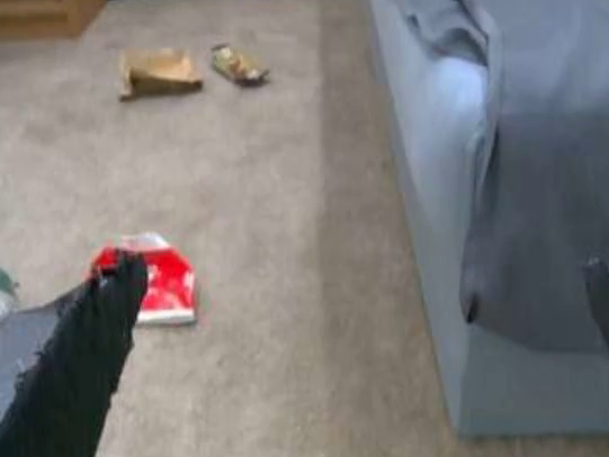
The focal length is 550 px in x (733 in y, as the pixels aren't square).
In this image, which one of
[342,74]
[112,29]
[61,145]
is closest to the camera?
[61,145]

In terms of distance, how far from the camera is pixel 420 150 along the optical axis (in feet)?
1.614

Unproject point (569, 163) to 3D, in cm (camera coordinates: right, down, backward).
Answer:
(18.9, -3.4, -38.8)

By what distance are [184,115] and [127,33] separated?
529 mm

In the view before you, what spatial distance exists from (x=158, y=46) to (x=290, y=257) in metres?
0.878

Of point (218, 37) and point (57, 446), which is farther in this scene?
point (218, 37)

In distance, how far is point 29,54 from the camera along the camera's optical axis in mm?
1511

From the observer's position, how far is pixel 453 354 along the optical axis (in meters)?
0.580

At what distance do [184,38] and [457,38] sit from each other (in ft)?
4.035

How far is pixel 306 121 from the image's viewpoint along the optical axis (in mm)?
1164

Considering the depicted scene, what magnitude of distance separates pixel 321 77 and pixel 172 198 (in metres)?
0.510

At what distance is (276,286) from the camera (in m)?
0.785

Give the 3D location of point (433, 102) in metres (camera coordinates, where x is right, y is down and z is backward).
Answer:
(0.107, -0.077, -0.454)

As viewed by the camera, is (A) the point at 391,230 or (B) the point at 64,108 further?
(B) the point at 64,108

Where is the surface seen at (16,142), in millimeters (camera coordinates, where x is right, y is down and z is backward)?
(-581, -129, -1139)

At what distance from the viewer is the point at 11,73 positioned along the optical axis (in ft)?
4.658

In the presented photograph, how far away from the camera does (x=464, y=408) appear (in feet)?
1.862

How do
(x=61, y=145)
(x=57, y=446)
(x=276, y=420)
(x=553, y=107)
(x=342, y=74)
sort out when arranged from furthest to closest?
(x=342, y=74) → (x=61, y=145) → (x=276, y=420) → (x=553, y=107) → (x=57, y=446)

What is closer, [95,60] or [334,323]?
[334,323]

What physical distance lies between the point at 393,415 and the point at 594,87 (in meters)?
0.346

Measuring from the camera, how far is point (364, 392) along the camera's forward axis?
642mm

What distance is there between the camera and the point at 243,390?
0.650 m

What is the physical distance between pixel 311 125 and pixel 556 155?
786 mm
